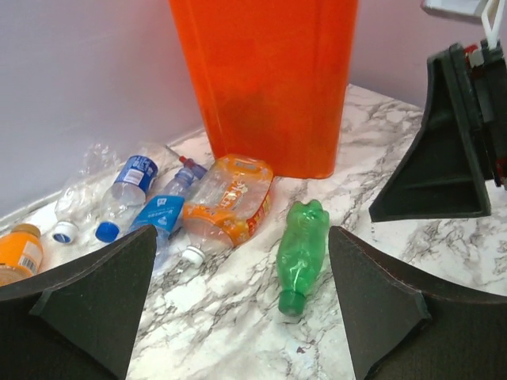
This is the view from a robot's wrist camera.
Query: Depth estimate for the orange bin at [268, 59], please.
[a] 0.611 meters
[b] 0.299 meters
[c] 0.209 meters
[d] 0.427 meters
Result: [d]
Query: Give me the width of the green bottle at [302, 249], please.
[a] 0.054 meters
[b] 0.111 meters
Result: [a]
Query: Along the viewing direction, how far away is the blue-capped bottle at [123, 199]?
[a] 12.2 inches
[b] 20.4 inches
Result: [b]
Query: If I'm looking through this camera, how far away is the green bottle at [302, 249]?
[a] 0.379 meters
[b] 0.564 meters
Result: [a]
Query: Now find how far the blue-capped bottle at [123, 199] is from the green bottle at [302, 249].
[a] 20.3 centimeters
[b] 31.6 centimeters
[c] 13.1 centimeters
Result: [b]
